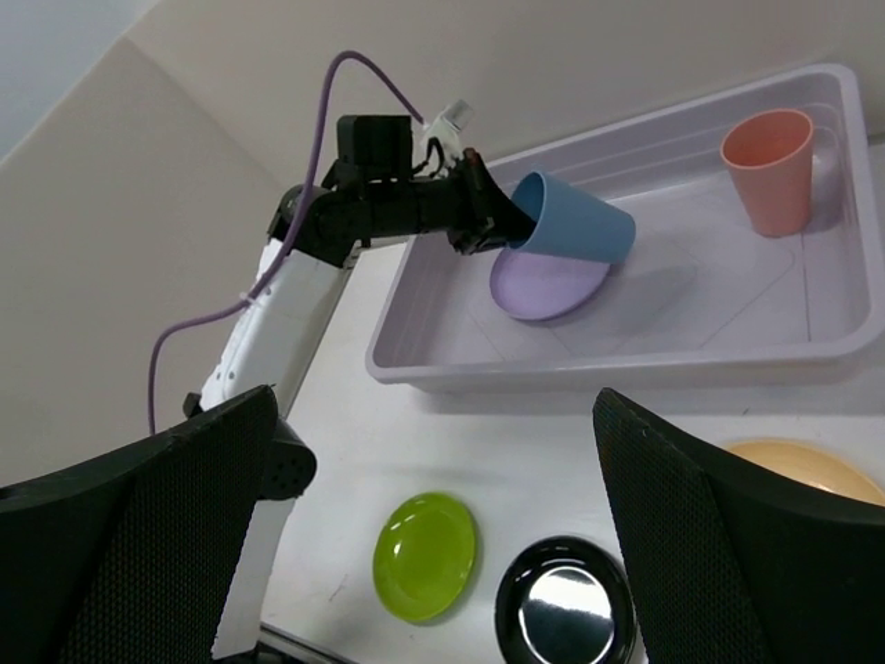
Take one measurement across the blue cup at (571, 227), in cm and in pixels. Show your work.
Actual span ≈ 7.3 cm
Edges: (568, 256), (577, 189)
Span in pixels = √((577 − 568)² + (256 − 189)²) = 68 px
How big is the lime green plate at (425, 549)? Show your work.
Actual span ≈ 14.9 cm
Edges: (395, 614), (453, 499)
Span in pixels = √((453 − 395)² + (614 − 499)²) = 129 px
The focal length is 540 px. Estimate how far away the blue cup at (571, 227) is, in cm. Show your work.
Distance = focal length × actual span ÷ span in pixels = 540 × 7.3 ÷ 68 = 58.0 cm
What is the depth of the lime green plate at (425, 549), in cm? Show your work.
Distance = focal length × actual span ÷ span in pixels = 540 × 14.9 ÷ 129 = 62.4 cm
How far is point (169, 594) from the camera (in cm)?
9.4
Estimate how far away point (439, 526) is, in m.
0.682
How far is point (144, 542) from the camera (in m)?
0.086
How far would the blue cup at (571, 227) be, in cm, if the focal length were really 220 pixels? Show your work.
Distance = focal length × actual span ÷ span in pixels = 220 × 7.3 ÷ 68 = 23.6 cm
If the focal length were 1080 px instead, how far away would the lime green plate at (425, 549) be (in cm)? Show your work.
Distance = focal length × actual span ÷ span in pixels = 1080 × 14.9 ÷ 129 = 124.7 cm
